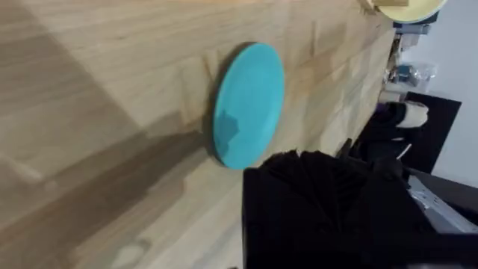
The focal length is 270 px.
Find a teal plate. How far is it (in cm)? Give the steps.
Position in the image: (248, 108)
Edge pixels: (233, 168), (263, 44)
Span in pixels = √((263 − 233)² + (168 − 44)²) = 128 px
Real span ≈ 11.2 cm
Distance from the camera = focal length × real span ÷ span in pixels = 270 × 11.2 ÷ 128 = 23.6 cm
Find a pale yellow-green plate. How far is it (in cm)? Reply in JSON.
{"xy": [402, 16], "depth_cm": 47.6}
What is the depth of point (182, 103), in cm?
18.1
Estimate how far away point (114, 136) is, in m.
0.146
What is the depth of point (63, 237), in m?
0.138
